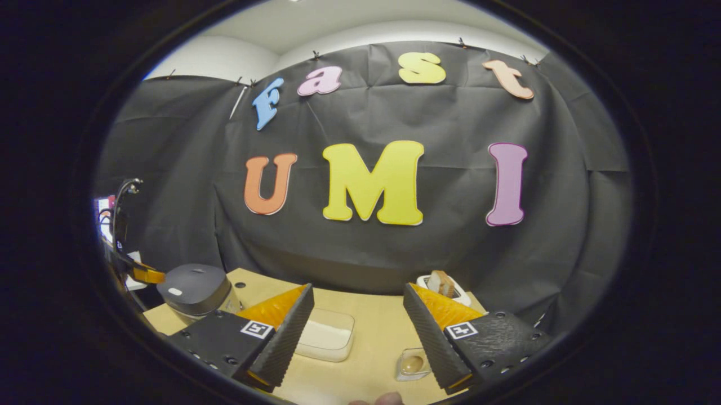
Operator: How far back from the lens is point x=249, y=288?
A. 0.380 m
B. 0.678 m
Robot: B
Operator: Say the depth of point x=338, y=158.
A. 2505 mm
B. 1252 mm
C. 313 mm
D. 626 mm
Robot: D
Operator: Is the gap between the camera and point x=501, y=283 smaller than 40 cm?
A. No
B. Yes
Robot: A
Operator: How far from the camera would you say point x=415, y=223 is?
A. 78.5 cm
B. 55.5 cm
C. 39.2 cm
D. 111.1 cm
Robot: B
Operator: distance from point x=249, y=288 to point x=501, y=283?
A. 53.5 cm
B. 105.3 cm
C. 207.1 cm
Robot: B
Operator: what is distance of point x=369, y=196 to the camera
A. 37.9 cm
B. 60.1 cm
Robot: B
